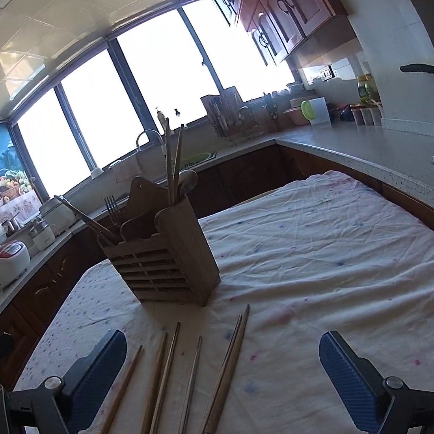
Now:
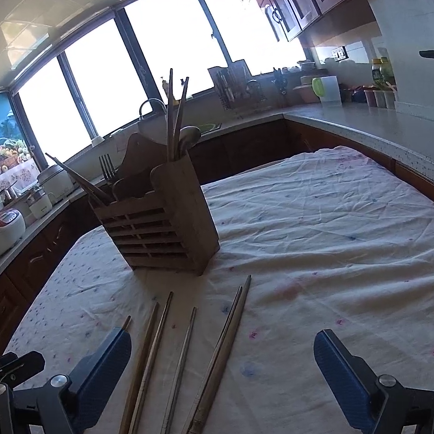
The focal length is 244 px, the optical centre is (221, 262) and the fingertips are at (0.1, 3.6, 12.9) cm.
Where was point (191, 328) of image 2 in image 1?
[198, 354]
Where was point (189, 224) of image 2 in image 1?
[191, 261]
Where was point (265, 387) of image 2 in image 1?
[265, 401]
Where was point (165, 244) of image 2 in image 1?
[171, 280]
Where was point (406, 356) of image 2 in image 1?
[388, 367]
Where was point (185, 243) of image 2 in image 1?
[188, 278]
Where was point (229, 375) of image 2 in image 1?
[233, 393]
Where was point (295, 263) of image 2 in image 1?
[288, 291]
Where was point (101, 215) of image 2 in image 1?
[109, 253]
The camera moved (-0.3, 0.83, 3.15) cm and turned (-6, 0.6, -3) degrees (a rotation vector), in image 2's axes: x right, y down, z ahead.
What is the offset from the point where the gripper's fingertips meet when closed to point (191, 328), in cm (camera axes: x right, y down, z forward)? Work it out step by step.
Match in image 1: (198, 354)
Lens distortion: small
Without the rotation = (198, 354) rotated by (6, -0.6, 3) degrees = (192, 325)
Parallax in y = 325 - 328 = -3 px, too small to triangulate
Depth ~ 23.1 cm
Right of the camera ~ -2.9 cm
Down from the camera ~ 6.4 cm
Offset = (right, down, depth) - fingertips = (-2.9, 6.4, 23.1) - (0.1, 3.6, 12.9) = (-3.0, 2.8, 10.2) cm
Would closing now pinch that exact spot? no
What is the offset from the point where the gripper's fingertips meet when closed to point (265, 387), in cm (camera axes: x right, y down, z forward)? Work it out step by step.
Match in image 1: (265, 401)
Lens distortion: too large to triangulate
Depth ~ 16.0 cm
Right of the camera ~ 3.3 cm
Down from the camera ~ 9.1 cm
Offset = (right, down, depth) - fingertips = (3.3, 9.1, 16.0) - (0.1, 3.6, 12.9) = (3.2, 5.5, 3.1) cm
Would closing now pinch that exact spot? no
